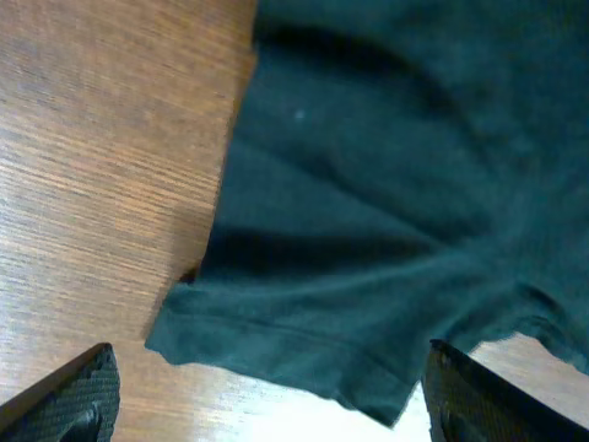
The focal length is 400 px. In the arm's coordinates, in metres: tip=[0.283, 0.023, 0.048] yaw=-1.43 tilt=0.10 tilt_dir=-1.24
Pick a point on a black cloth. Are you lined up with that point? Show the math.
Black cloth: at (442, 200)
Where the gripper would land: (255, 244)
Error right in the image ≈ 0.071 m
Error up in the image ≈ 0.015 m
Image right, in the arm's axes = (cos(yaw), sin(yaw)) = (cos(-1.43), sin(-1.43)) = (0.140, -0.990)
Image up, in the arm's axes = (-sin(yaw), cos(yaw)) = (0.990, 0.140)
Move = error right × image right + error up × image up = 0.071 × (0.140, -0.990) + 0.015 × (0.990, 0.140) = (0.025, -0.068) m
New position = tip + move = (0.283, 0.023) + (0.025, -0.068) = (0.308, -0.045) m
Length of the move = √(0.025² + (-0.068)²) = 0.072 m
Lined up (within 0.02 m)? 0.072 ≥ 0.02, so no
